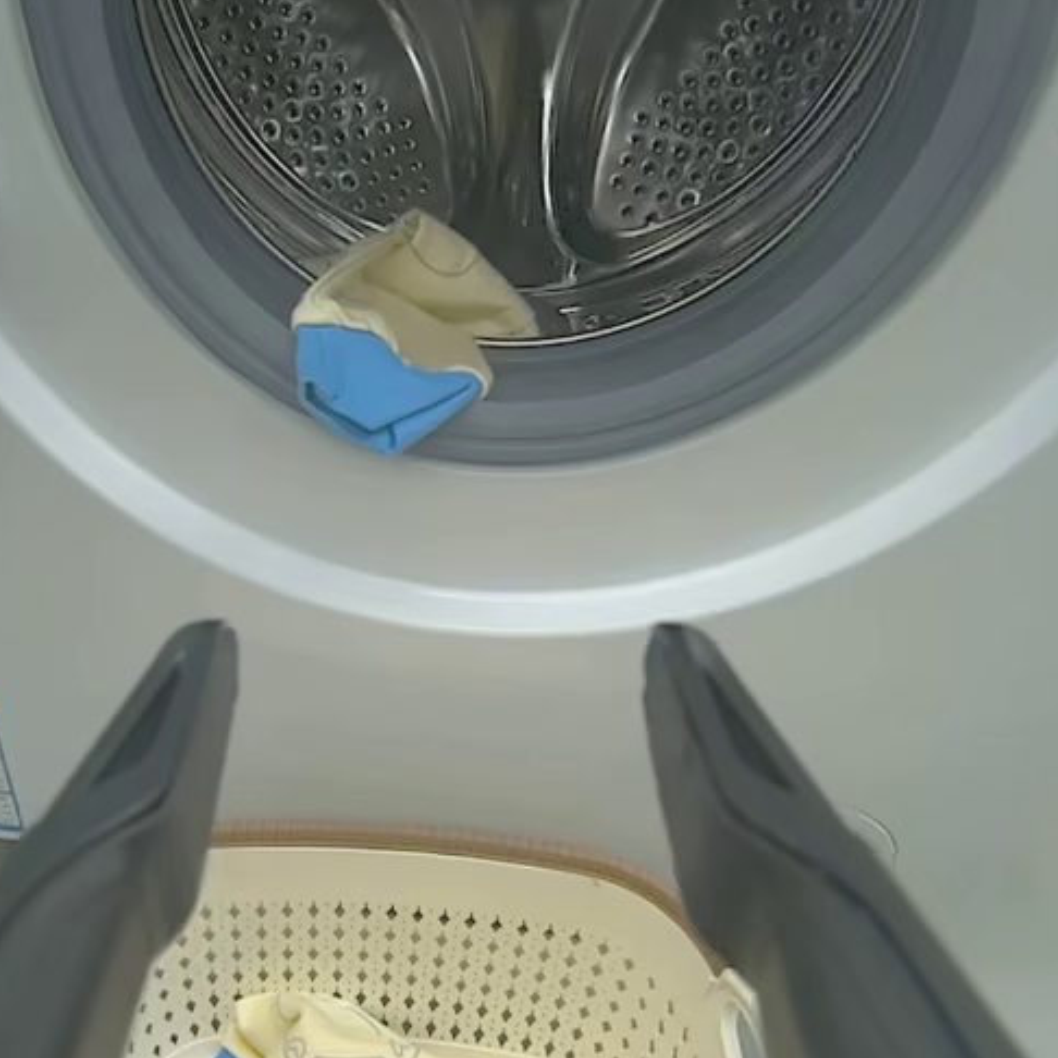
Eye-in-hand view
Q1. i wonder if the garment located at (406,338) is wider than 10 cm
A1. No.

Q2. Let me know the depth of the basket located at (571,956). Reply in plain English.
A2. Relative to the camera, the basket located at (571,956) sits at a depth of 49.0 cm.

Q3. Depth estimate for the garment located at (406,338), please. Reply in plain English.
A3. Relative to the camera, the garment located at (406,338) sits at a depth of 41.6 cm.

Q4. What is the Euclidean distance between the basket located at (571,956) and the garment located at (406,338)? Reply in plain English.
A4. distance from the basket located at (571,956) to the garment located at (406,338) is roughly 29.3 cm

